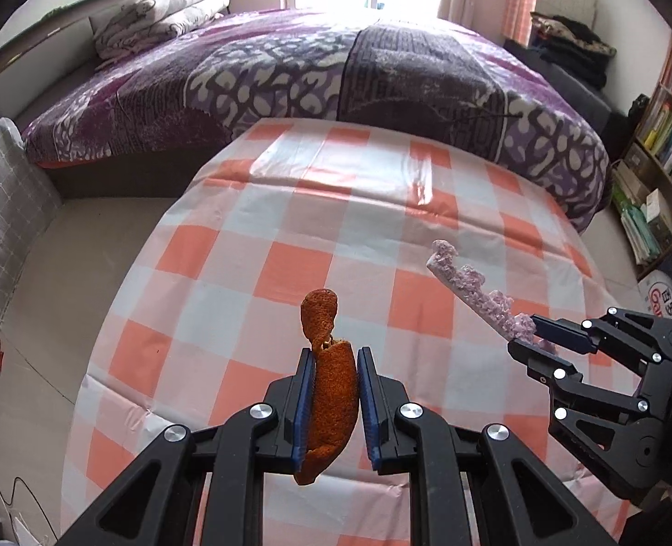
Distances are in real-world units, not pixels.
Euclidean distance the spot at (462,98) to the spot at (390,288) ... 33.5 cm.
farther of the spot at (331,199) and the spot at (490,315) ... The spot at (331,199).
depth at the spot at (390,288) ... 23.6 cm.
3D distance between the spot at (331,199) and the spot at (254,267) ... 10.1 cm.
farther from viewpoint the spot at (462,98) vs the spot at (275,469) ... The spot at (462,98).
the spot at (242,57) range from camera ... 38.1 cm.
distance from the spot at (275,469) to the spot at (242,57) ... 56.7 cm.
